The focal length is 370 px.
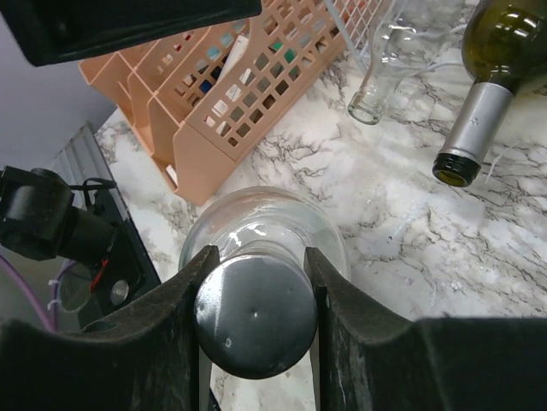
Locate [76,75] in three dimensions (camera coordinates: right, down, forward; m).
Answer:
(-0.328, -0.215, 0.617)

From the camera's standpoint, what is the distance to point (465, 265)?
10.42 inches

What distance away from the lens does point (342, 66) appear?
404mm

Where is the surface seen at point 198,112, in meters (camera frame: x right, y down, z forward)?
(-0.073, -0.090, 0.362)

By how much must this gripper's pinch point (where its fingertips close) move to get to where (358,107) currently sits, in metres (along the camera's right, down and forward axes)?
(0.074, -0.101, 0.159)

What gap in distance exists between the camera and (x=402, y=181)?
0.315 meters

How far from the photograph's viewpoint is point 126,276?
0.447m

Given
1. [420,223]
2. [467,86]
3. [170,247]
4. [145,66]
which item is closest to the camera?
[420,223]

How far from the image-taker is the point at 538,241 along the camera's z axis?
0.247 meters

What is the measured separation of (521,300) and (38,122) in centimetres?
71.8

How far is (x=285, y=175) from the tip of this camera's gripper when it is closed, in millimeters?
242

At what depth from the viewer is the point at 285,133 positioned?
0.409 metres

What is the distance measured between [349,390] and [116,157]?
1.931ft

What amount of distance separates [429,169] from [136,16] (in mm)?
252

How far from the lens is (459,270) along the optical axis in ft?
0.871

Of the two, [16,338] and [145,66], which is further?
[145,66]

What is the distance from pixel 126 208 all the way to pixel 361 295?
47.5cm

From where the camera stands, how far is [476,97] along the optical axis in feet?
0.819

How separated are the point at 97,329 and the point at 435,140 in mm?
308

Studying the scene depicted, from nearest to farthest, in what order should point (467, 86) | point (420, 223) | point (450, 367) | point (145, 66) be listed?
point (450, 367), point (420, 223), point (467, 86), point (145, 66)

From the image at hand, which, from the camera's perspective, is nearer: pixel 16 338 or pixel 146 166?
pixel 16 338

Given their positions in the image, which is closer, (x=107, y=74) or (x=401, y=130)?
(x=401, y=130)

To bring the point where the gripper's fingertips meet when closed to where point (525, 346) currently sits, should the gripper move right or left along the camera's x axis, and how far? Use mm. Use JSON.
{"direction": "right", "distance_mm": 26}

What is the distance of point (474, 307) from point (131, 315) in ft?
0.801

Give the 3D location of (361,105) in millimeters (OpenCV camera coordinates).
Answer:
(73, -83, 307)

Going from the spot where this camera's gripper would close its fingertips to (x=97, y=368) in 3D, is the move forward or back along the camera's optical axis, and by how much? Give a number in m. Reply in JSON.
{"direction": "back", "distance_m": 0.100}

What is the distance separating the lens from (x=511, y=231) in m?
0.257
